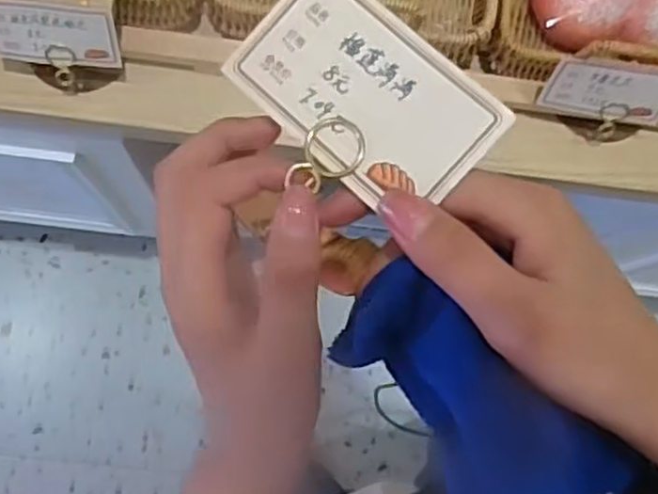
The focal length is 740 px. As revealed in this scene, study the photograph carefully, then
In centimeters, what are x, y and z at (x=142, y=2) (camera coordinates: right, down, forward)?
(-12.5, -16.3, 49.6)

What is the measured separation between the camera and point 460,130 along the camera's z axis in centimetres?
25.0

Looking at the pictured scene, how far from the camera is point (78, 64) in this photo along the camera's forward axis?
0.523m

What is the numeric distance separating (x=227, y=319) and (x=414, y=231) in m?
0.070

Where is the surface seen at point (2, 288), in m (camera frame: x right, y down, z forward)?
(-0.575, 0.072, 1.287)

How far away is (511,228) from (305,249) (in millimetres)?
68

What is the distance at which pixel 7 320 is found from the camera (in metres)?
1.275

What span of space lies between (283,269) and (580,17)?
38.3cm

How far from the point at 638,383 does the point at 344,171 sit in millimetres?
115

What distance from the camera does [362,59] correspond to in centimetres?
25.9

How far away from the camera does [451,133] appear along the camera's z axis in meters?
0.251

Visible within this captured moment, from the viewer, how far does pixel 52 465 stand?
49.22 inches

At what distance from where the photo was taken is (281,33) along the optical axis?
26.3 cm

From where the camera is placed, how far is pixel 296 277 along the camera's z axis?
0.821 ft

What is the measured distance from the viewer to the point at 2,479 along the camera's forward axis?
1.231 m

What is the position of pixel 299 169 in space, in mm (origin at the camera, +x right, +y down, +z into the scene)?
(-10, -26, 252)

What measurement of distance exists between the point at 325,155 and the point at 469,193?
0.165ft

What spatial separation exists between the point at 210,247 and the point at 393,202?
6.4 cm
